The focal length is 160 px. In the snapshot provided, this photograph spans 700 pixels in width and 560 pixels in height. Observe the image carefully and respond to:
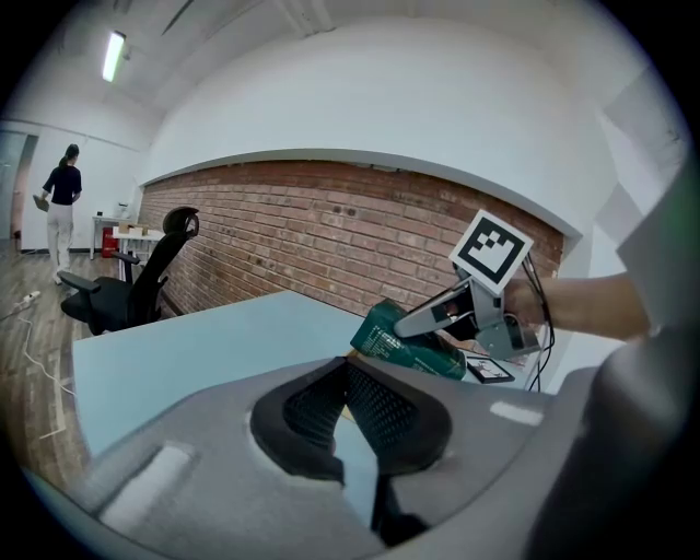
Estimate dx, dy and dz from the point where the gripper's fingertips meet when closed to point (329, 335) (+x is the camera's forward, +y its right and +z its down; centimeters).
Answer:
(40.4, -6.7, 13.1)

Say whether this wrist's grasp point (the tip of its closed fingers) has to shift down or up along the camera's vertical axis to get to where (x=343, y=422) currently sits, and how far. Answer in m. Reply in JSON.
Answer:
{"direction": "down", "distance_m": 0.189}

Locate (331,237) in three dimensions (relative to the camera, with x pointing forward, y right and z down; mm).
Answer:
(754, -76, -187)

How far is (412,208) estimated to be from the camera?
652 millimetres

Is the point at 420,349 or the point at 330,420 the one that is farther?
the point at 420,349

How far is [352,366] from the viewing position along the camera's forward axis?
97 millimetres

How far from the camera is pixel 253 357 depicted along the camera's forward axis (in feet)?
1.031

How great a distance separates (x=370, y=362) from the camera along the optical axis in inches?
3.86

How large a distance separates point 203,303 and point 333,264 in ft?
3.785

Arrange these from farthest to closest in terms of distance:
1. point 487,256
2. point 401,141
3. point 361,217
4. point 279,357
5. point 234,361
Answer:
1. point 361,217
2. point 401,141
3. point 279,357
4. point 234,361
5. point 487,256

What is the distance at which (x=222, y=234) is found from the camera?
3.143ft

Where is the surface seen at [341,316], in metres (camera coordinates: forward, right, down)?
(0.689, -0.027, 0.164)

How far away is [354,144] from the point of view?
559 millimetres

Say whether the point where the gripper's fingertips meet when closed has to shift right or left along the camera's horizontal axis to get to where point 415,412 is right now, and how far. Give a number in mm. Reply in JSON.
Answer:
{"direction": "right", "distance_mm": 19}

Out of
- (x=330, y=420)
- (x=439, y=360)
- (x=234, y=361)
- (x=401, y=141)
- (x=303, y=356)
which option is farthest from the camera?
(x=401, y=141)

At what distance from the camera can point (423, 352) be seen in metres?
0.198

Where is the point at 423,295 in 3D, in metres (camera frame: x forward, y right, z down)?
(0.666, 0.322, 0.076)

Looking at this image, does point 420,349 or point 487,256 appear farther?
point 420,349

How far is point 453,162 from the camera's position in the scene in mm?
472

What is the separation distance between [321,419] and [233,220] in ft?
3.966

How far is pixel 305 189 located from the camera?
2.538 feet

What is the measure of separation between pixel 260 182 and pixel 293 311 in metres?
0.811

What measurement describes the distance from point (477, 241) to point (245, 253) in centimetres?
107.6

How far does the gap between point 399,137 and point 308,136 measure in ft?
1.321

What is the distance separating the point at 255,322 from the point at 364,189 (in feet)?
2.254

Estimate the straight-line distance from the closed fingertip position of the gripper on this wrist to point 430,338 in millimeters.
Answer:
155

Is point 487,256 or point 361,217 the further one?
point 361,217
